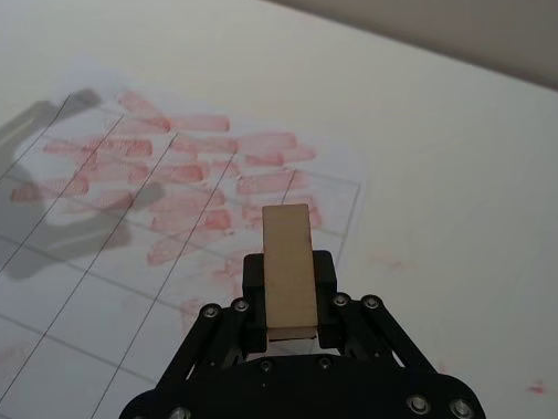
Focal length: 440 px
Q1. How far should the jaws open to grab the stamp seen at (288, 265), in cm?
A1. 1.8 centimetres.

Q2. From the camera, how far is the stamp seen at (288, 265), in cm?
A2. 15.5 centimetres.

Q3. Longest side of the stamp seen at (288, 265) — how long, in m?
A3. 0.048 metres.

